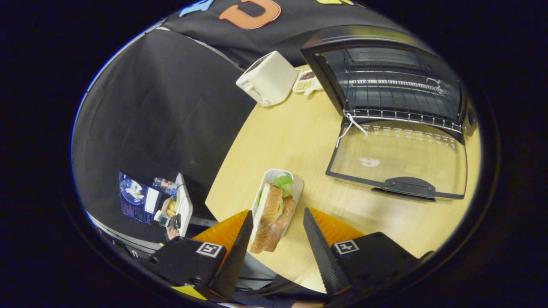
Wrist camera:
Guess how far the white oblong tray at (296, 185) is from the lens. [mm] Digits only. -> 242
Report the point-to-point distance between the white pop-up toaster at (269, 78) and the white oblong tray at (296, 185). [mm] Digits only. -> 342
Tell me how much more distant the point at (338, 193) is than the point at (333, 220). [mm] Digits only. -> 104
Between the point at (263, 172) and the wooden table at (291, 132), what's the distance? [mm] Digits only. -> 128
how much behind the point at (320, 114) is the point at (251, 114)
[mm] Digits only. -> 209
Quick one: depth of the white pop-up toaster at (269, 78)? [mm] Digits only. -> 342
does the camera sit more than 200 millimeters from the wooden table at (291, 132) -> Yes.
